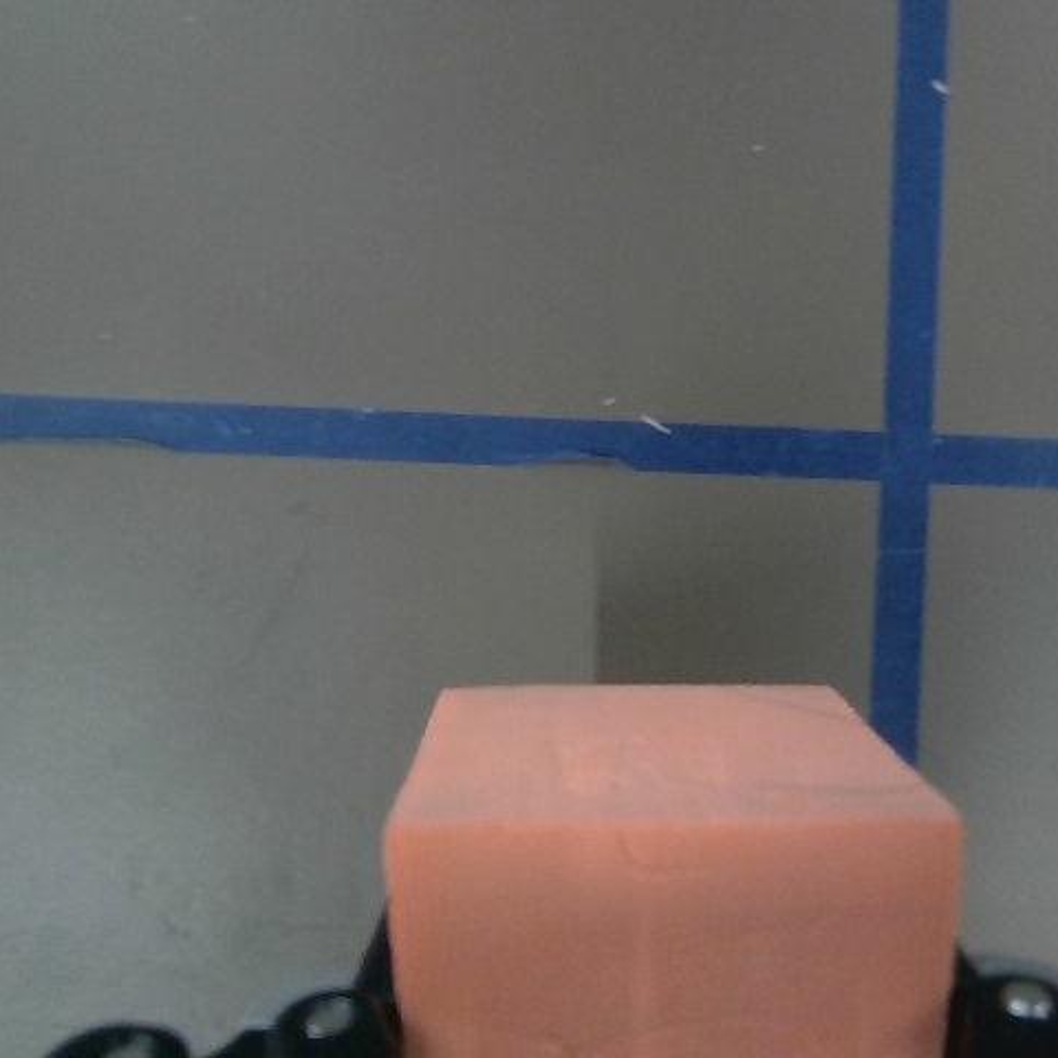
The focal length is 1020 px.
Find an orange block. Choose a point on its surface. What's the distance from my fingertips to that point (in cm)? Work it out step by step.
Where the fingertips would meet: pixel (644, 905), depth ≈ 16.0 cm
Orange block: pixel (638, 871), depth ≈ 10.0 cm
Ahead = object depth - fingertip depth = 10.0 - 16.0 = -6.0 cm
Right of the fingertips ≈ -0.5 cm
Down from the fingertips ≈ -2.6 cm
Straight-line distance = √(ahead² + right² + down²) = √((-6.0)² + (-0.5)² + (-2.6)²) = 6.6 cm
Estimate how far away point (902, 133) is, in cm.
19.8
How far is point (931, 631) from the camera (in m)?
0.205
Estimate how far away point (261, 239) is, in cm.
19.9
